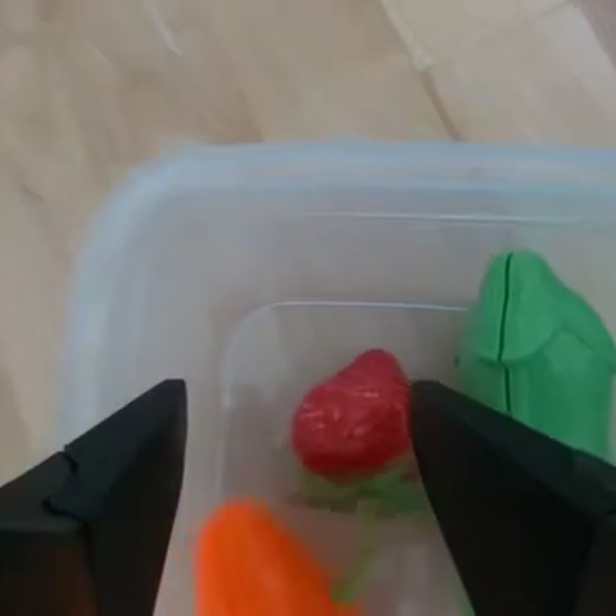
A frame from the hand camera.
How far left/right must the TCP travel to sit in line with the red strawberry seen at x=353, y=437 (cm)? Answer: right by 1.2
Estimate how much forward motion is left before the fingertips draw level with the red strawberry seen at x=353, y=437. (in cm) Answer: 0.9
